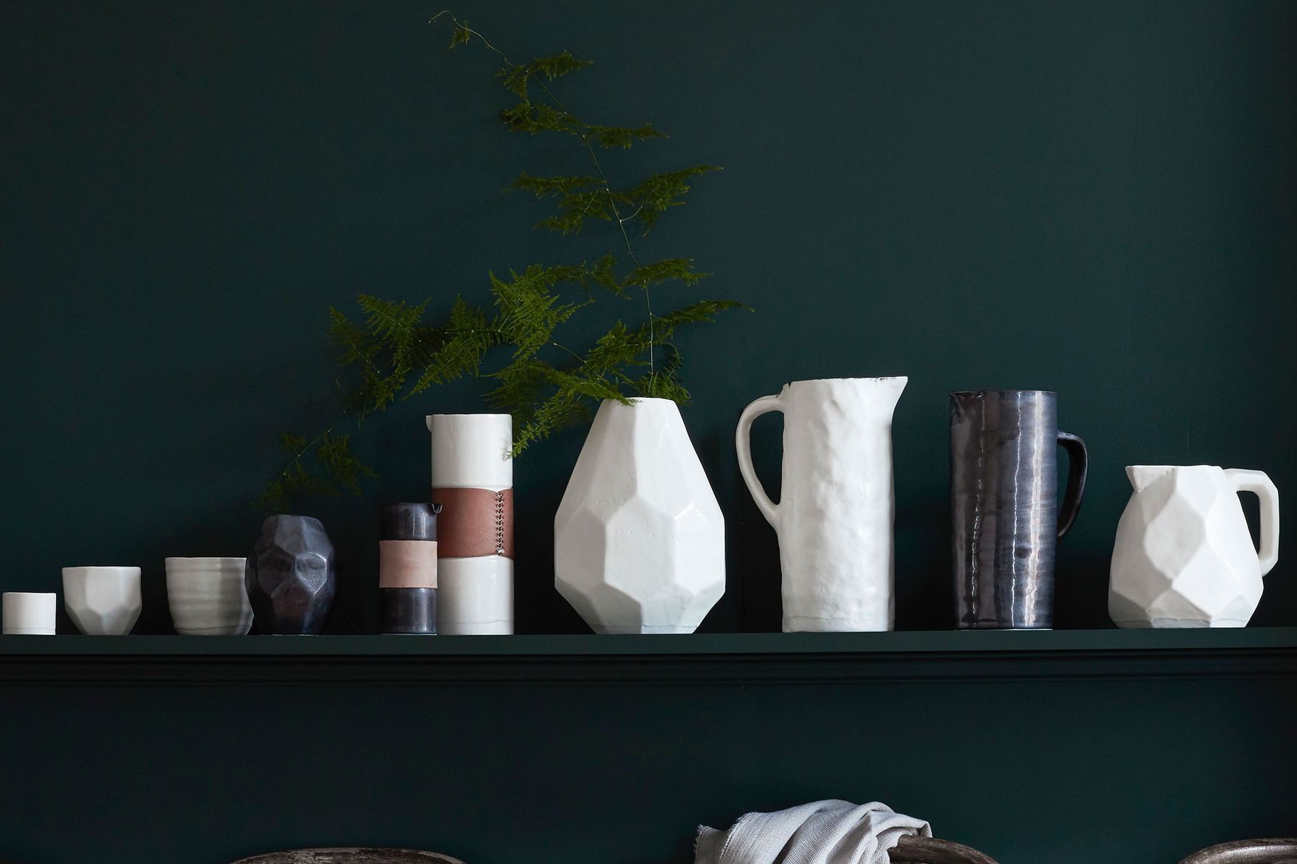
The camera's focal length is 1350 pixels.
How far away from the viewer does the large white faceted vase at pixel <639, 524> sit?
4.7 ft
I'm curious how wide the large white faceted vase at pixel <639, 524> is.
0.6 ft
